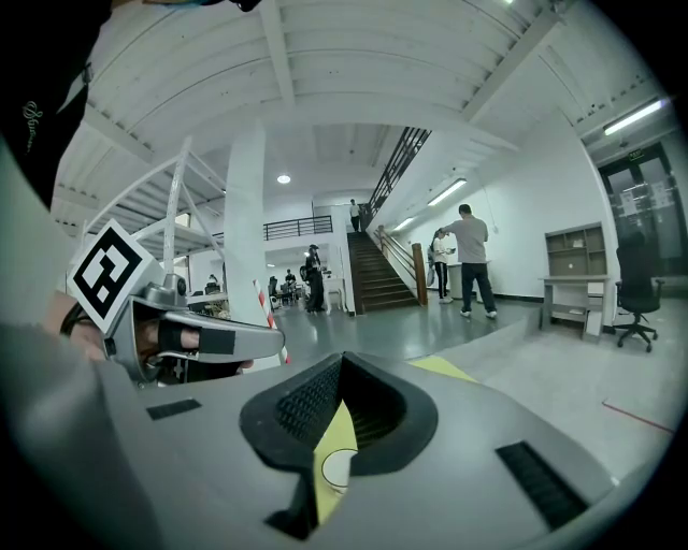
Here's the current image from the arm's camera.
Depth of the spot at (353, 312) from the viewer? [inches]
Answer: 123.7
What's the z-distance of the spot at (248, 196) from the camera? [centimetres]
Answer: 111.3
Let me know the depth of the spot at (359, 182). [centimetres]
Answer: 666.9
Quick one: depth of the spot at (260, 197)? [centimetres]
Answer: 125.8
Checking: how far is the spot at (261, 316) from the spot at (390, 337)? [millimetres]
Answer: 1478
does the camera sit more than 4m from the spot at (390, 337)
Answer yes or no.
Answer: no
